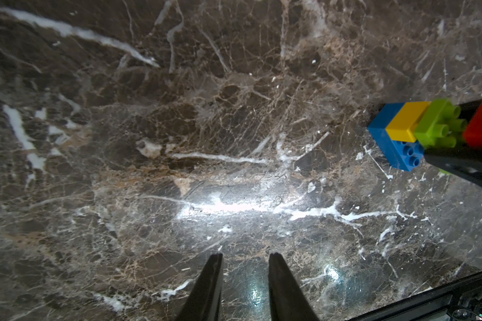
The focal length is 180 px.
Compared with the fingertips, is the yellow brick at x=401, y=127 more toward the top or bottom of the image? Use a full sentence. The yellow brick at x=401, y=127 is closer to the top edge than the fingertips.
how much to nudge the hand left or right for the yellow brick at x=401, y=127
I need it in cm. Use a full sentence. Relative to the jaws, the side-to-side position of the yellow brick at x=401, y=127 is 13.7 centimetres right.
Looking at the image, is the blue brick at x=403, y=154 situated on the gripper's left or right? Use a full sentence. To center on the blue brick at x=403, y=154, the arm must translate right.
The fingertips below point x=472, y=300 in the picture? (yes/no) No.
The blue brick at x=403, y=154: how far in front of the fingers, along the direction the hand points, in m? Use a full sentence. The approach-axis offset between the TCP and the blue brick at x=403, y=154 is 0.100 metres.
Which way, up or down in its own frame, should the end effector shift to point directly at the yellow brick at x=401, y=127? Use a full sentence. For pointing at the yellow brick at x=401, y=127, the required vertical shift in gripper coordinates is up.
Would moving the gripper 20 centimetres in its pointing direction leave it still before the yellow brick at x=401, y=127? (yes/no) no
